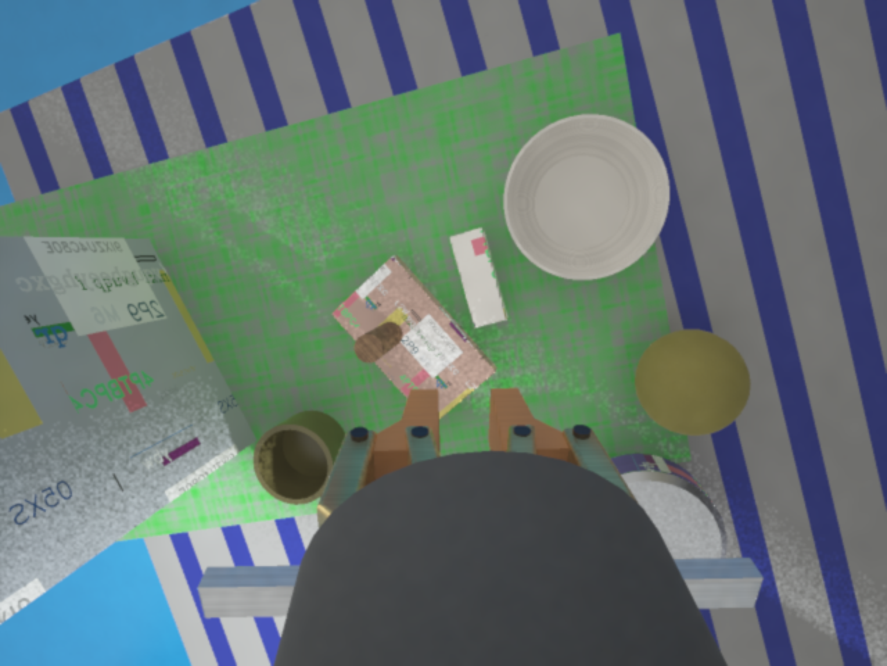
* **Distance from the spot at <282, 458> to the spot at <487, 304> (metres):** 0.171
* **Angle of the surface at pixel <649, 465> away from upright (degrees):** 1
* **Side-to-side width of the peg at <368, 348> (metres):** 0.015
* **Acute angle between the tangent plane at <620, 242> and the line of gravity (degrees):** 35
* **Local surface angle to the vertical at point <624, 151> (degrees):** 33
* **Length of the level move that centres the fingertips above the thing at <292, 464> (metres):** 0.146
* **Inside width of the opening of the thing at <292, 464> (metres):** 0.045
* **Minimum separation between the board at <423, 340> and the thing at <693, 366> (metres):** 0.079
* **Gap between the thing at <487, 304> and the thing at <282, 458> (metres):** 0.112
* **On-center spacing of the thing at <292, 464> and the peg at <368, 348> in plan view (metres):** 0.097
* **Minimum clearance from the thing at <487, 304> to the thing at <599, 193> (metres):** 0.020
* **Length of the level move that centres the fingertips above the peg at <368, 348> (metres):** 0.064
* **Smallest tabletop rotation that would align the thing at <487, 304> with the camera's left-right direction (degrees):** 74
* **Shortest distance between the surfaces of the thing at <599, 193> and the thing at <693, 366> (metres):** 0.043
